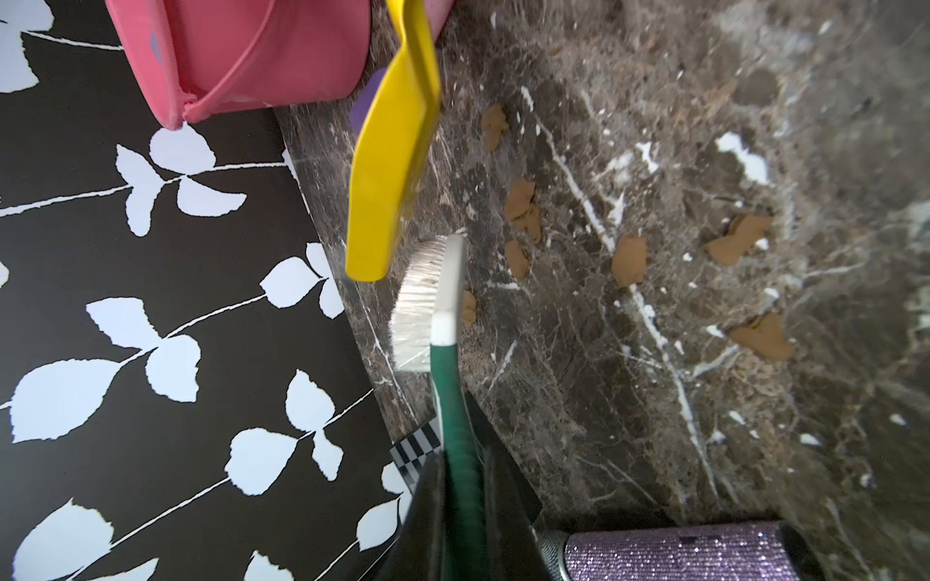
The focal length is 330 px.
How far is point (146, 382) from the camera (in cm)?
44.6
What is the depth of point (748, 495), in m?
0.211
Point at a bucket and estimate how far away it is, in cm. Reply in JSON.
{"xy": [218, 55], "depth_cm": 23.9}
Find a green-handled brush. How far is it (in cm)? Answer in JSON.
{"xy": [427, 309], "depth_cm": 13.2}
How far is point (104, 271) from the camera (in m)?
0.432
